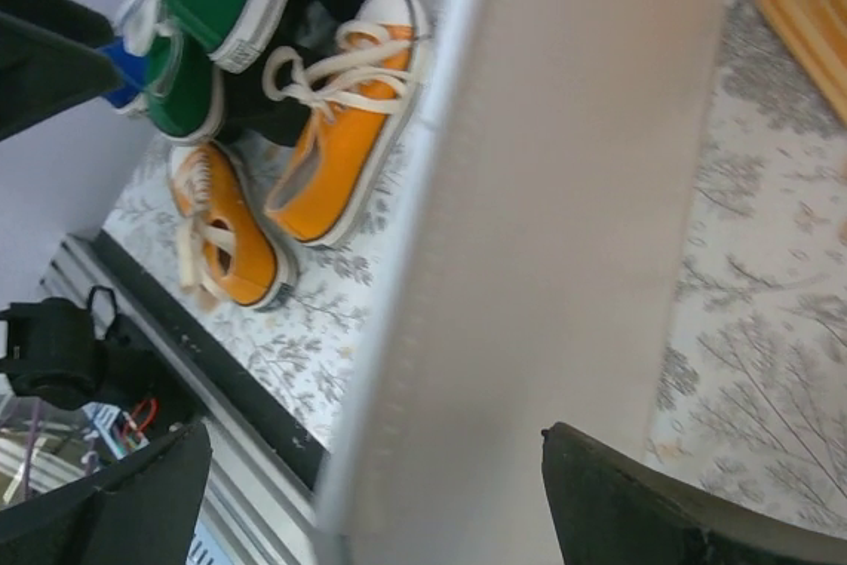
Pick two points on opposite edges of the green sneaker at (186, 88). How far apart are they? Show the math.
Physical size ≈ 6.2 cm
Edge pixels: (149, 88), (223, 88)
Apparent size = 223 − 149 = 74 px
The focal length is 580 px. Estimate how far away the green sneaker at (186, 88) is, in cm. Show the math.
Depth = focal length × physical size / apparent size = 580 × 6.2 / 74 = 48.6 cm
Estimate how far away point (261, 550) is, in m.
0.491
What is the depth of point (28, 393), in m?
0.500
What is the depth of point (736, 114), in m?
0.378
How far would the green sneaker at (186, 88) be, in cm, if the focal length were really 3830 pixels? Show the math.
Depth = focal length × physical size / apparent size = 3830 × 6.2 / 74 = 320.9 cm
